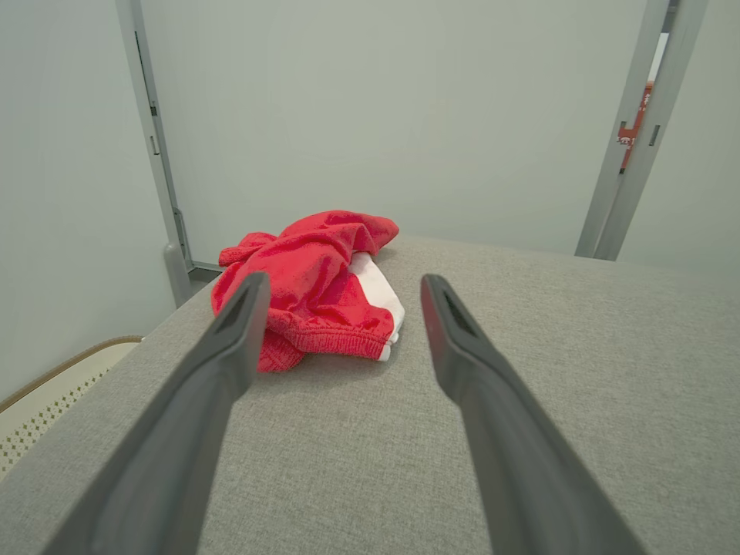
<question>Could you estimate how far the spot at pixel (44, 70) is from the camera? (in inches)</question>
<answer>17.7 in.</answer>
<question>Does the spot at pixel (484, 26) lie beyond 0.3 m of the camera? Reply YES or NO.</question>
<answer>YES.</answer>
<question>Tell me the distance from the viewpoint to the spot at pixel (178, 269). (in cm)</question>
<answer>75.6 cm.</answer>
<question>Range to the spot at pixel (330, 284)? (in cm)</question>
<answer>35.6 cm.</answer>
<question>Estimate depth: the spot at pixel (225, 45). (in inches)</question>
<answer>28.8 in.</answer>
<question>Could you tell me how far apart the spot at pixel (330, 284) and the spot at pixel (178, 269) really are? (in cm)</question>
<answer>54.3 cm.</answer>
